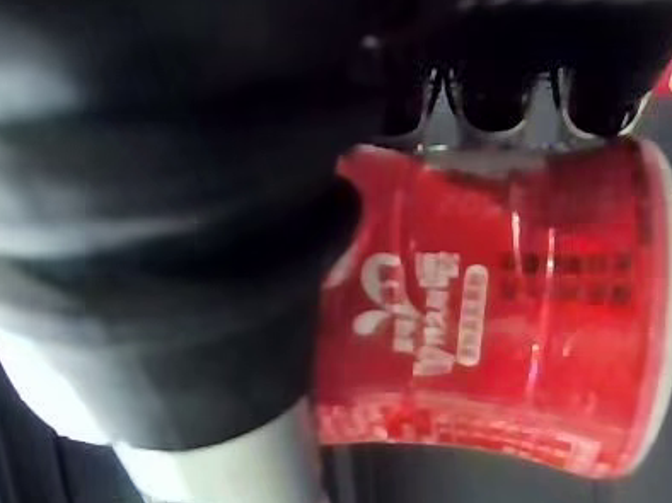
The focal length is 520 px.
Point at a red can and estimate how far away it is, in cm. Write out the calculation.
Position in the image: (502, 300)
Endpoints: (488, 451), (517, 154)
Span in the image = √((517 − 488)² + (451 − 154)²) = 298 px
True span ≈ 5.4 cm
Distance from the camera = focal length × true span / span in the image = 520 × 5.4 / 298 = 9.4 cm
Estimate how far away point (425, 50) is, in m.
0.078
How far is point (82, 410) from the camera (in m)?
0.065
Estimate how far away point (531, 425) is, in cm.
9.2
